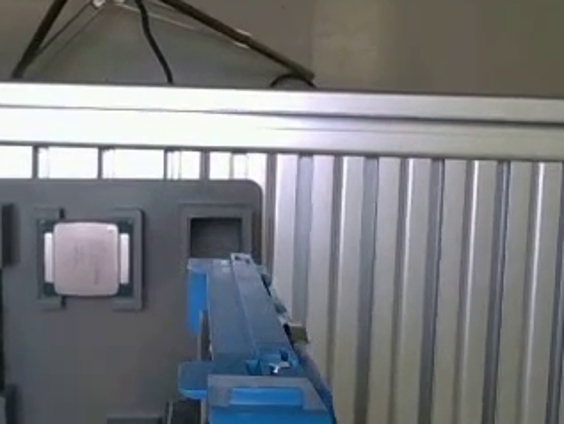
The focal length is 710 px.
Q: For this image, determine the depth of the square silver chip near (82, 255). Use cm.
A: Roughly 39.4 centimeters.
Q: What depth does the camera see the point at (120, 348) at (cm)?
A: Roughly 40.9 centimeters.
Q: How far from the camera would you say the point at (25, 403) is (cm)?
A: Roughly 40.4 centimeters.
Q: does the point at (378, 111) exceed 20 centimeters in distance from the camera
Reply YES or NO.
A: YES.
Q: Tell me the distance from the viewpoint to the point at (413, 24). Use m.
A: Roughly 1.252 meters.
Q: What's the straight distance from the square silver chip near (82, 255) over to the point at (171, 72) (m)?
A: Roughly 0.839 meters.
